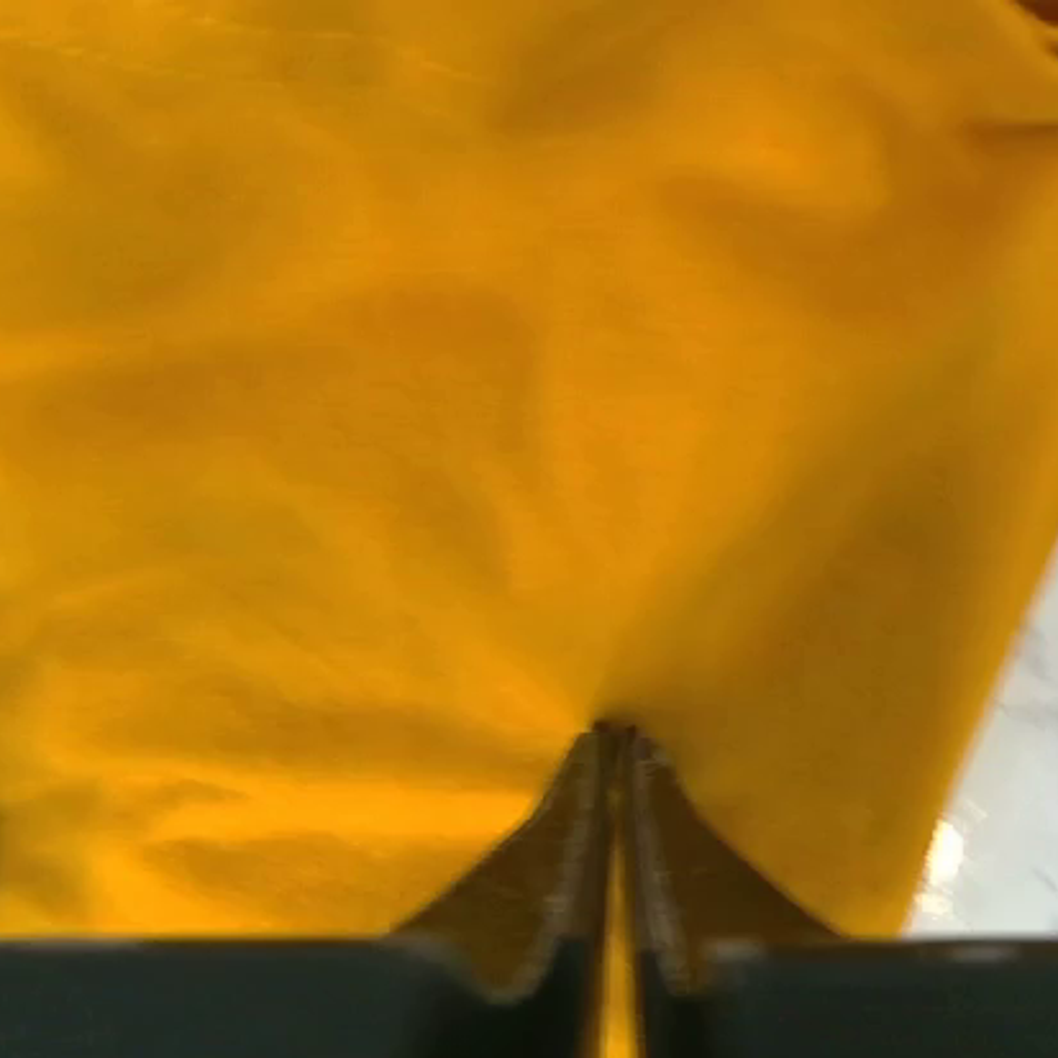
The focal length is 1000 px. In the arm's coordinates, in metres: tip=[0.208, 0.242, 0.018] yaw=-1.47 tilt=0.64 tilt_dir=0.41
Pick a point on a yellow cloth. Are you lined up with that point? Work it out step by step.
Yellow cloth: pixel (347, 398)
Spot straight below the gripper: (617, 756)
Offset right in the picture ≈ -0.037 m
Offset up in the picture ≈ 0.052 m
Picture right, in the arm's axes = (cos(yaw), sin(yaw)) = (cos(-1.47), sin(-1.47)) = (0.101, -0.995)
Picture up, in the arm's axes = (-sin(yaw), cos(yaw)) = (0.995, 0.101)
Move = offset right × picture right + offset up × picture up = -0.037 × (0.101, -0.995) + 0.052 × (0.995, 0.101) = (0.048, 0.042) m
Target = tip + move = (0.208, 0.242) + (0.048, 0.042) = (0.256, 0.284) m
Length of the move = √(0.048² + 0.042²) = 0.064 m
Lined up (within 0.02 m)? 0.064 ≥ 0.02, so no
